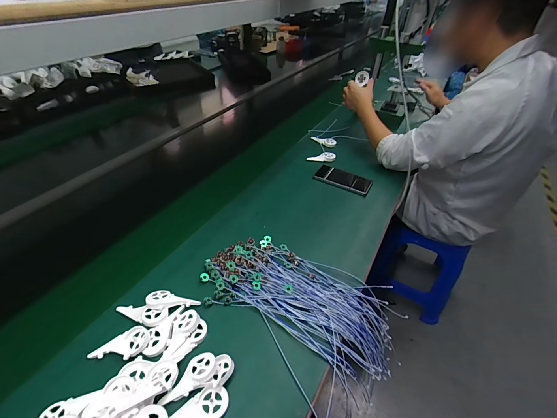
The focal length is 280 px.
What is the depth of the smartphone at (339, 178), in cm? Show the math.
Edge pixels: (317, 170), (370, 189)
True size across the line of sight ≈ 16.6 cm
Apparent size = √((370 − 317)² + (189 − 170)²) = 56 px
Distance from the camera = focal length × true size / apparent size = 280 × 16.6 / 56 = 83.0 cm
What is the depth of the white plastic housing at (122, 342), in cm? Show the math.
Edge pixels: (88, 358), (143, 326)
True size across the line of sight ≈ 10.3 cm
Apparent size = √((143 − 88)² + (358 − 326)²) = 64 px
Distance from the camera = focal length × true size / apparent size = 280 × 10.3 / 64 = 45.1 cm
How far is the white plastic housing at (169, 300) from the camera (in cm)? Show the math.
Edge pixels: (145, 303), (201, 302)
True size across the line of sight ≈ 10.3 cm
Apparent size = √((201 − 145)² + (303 − 302)²) = 56 px
Distance from the camera = focal length × true size / apparent size = 280 × 10.3 / 56 = 51.5 cm
